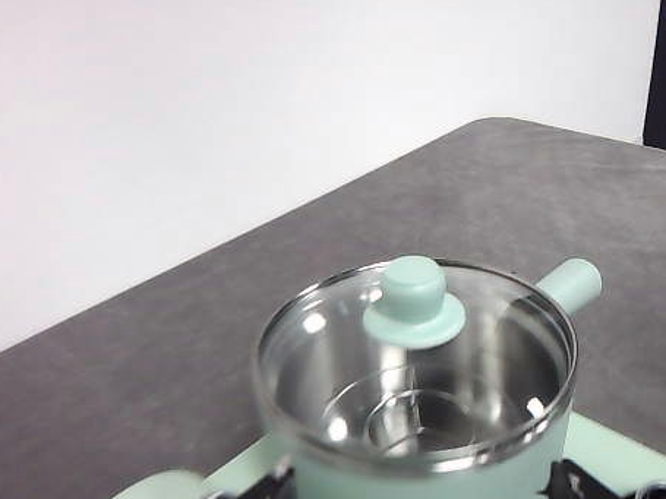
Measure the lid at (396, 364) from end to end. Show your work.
Physical size ≈ 15.5 cm
Edge pixels: (253, 364), (574, 364)
Size in pixels = 574 − 253 = 321 px
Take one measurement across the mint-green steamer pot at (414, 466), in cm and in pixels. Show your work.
Physical size ≈ 13.4 cm
Edge pixels: (268, 421), (565, 427)
Size in pixels = √((565 − 268)² + (427 − 421)²) = 297 px
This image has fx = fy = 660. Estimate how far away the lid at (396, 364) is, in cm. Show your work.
Distance = focal length × physical size ÷ size in pixels = 660 × 15.5 ÷ 321 = 31.9 cm
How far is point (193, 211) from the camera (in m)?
0.681
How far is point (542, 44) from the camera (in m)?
1.067
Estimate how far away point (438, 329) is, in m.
0.304
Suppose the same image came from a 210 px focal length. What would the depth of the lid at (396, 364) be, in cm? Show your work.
Distance = focal length × physical size ÷ size in pixels = 210 × 15.5 ÷ 321 = 10.1 cm
